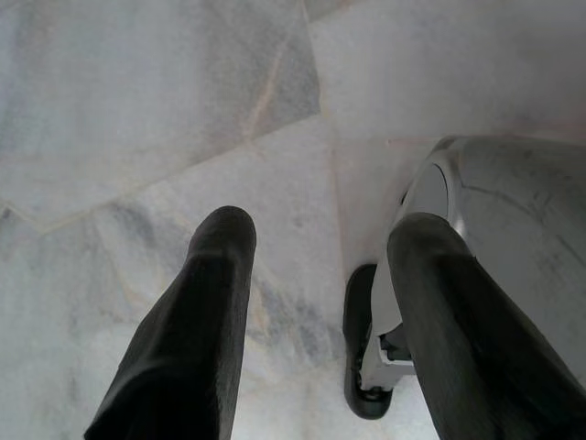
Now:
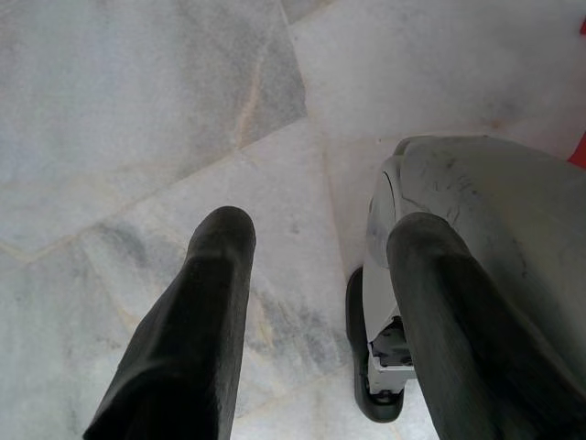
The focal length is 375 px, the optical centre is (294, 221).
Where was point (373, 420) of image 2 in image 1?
[359, 416]
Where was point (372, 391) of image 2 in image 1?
[363, 387]
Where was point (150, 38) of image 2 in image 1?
[175, 27]
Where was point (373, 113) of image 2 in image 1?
[385, 114]
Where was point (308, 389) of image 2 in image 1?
[298, 380]
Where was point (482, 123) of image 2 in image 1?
[494, 132]
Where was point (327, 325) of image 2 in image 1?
[322, 319]
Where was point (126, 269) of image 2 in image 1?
[134, 248]
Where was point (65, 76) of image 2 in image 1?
[92, 59]
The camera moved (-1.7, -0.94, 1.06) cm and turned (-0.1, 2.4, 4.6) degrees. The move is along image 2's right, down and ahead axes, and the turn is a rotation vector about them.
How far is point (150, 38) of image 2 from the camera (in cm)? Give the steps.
Same point in image 1: (175, 27)
Lens distortion: small
Corrected for the turn = (175, 27) rotated by (0.1, -2.4, -4.6) degrees = (142, 34)
Shift in x = 142 - 150 = -8 px, too small to triangulate
Depth by eye ~ 54.4 cm
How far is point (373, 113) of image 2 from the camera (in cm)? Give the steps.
Same point in image 1: (385, 114)
Lens distortion: small
Corrected for the turn = (385, 114) rotated by (0.1, -2.4, -4.6) degrees = (360, 108)
Shift in x = 360 - 373 = -13 px
Pixels from centre = 360 - 294 = 66 px
Depth = (focal length * move right - pixels from centre * move ahead) / shift = (375 * (-1.7) - 66 * 1.06) / (-13) = (-637.5 - 69.96) / (-13) = -707.46 / (-13) = 54.4 cm
